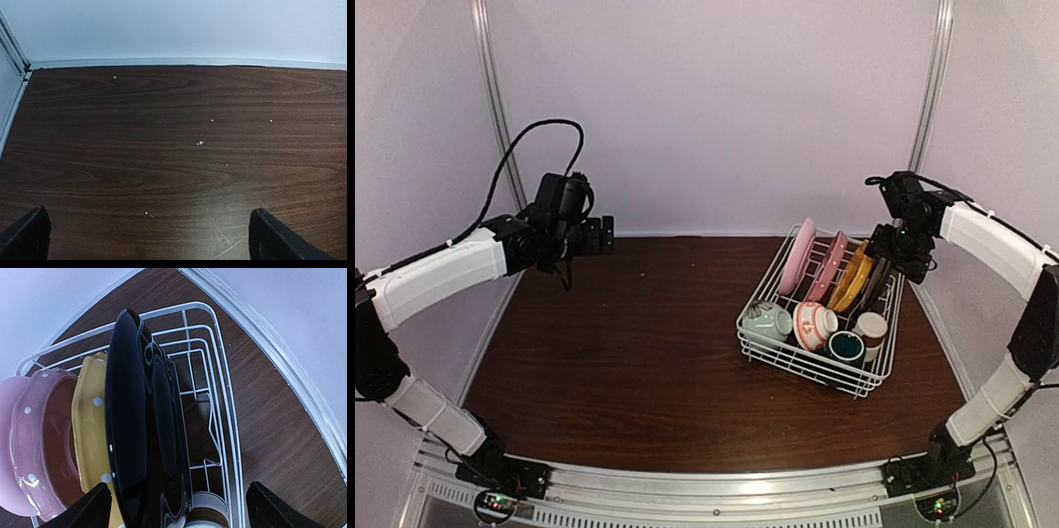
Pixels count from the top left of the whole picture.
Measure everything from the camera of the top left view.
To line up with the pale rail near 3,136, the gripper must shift left.
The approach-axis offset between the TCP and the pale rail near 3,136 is 286 mm.
